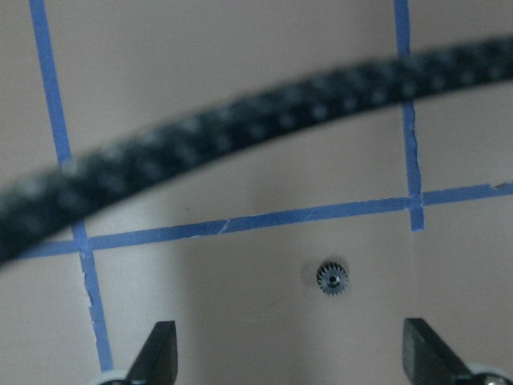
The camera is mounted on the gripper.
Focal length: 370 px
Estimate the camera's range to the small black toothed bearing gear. Close to 27.2 cm.
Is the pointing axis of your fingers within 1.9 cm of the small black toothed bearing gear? no
